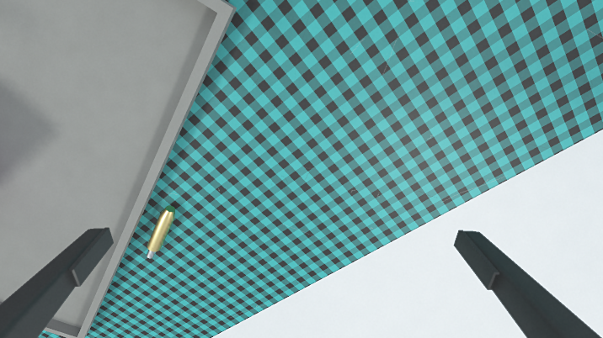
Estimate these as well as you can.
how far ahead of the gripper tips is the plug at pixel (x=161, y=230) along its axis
3.6 inches.
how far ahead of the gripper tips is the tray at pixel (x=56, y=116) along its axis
3.7 inches.
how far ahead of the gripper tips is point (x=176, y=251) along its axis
4.0 inches.
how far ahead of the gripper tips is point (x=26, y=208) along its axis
3.9 inches.
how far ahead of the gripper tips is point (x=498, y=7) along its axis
3.6 inches.
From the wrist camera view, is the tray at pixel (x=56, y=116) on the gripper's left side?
Yes.
